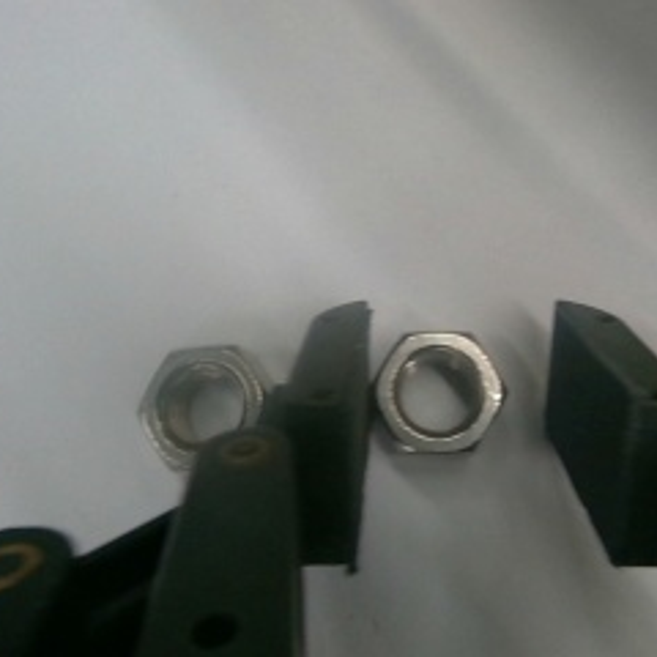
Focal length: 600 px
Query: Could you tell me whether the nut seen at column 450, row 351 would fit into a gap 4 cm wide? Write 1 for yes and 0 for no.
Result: 1
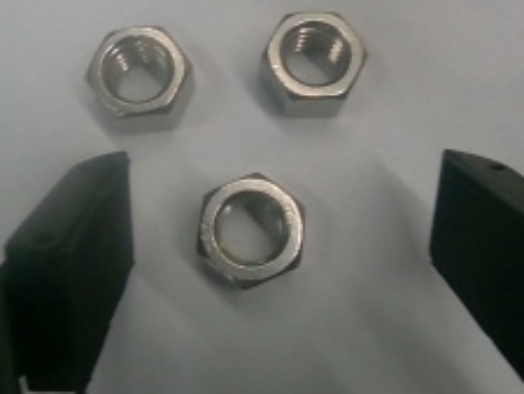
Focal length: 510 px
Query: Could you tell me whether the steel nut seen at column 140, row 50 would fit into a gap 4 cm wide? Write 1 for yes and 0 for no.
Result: 1
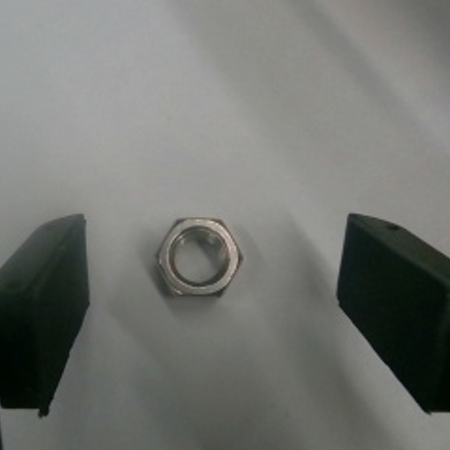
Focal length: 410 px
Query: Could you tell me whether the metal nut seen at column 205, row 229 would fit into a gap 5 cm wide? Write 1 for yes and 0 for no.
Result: 1
